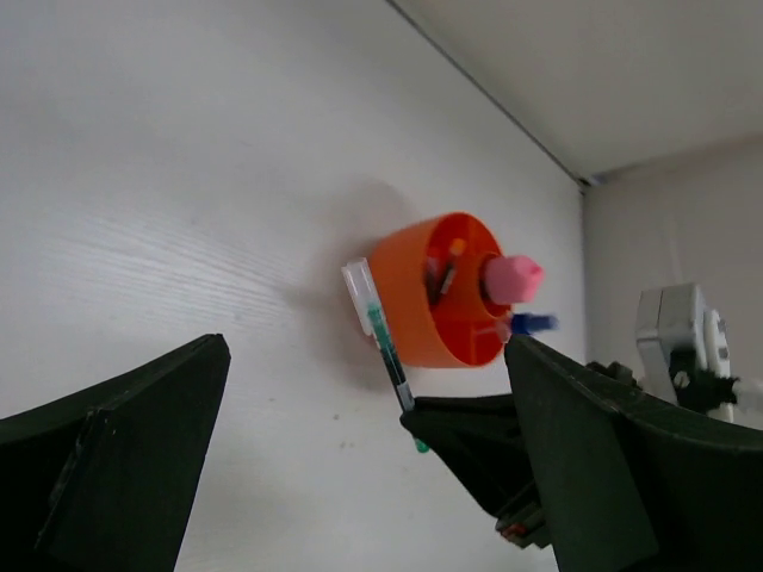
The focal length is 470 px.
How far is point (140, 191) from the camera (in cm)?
32.8
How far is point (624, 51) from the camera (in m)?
0.634
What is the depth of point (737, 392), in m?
0.176
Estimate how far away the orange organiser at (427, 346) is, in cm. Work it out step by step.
Physical size: about 13.9 cm
Edges: (423, 222), (470, 366)
Size in the image = sqrt((470 - 423)^2 + (366 - 222)^2) = 151 px
Distance from the camera = focal length * physical size / size in the image = 470 * 13.9 / 151 = 43.3 cm
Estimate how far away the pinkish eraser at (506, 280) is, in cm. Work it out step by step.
Physical size: about 5.0 cm
Edges: (484, 283), (543, 277)
Size in the image = sqrt((543 - 484)^2 + (283 - 277)^2) = 59 px
Distance from the camera = focal length * physical size / size in the image = 470 * 5.0 / 59 = 39.8 cm
